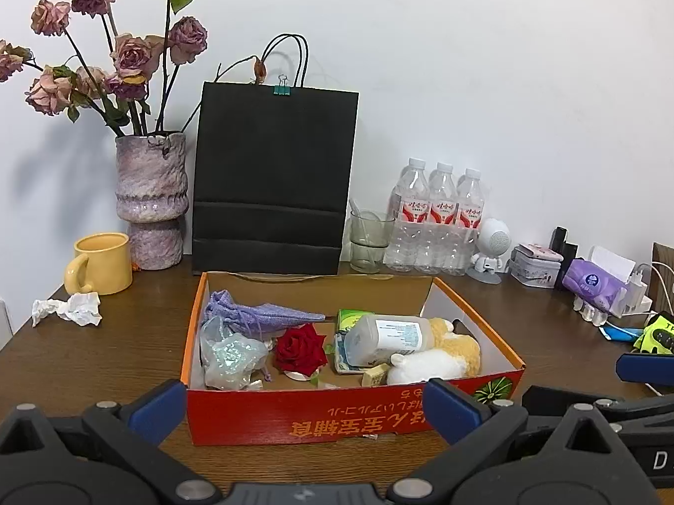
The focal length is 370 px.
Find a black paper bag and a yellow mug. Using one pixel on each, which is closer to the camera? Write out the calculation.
Black paper bag: at (272, 181), depth ~ 58.2 cm
Yellow mug: at (101, 264), depth ~ 51.0 cm
Compare the depths: 51.0 < 58.2
Answer: yellow mug
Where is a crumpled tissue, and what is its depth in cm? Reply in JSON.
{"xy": [68, 309], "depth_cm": 45.3}
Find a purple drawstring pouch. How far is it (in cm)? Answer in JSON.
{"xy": [257, 313], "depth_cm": 38.6}
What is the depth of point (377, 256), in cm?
70.6
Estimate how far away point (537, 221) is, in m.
0.762
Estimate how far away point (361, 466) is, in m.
0.301
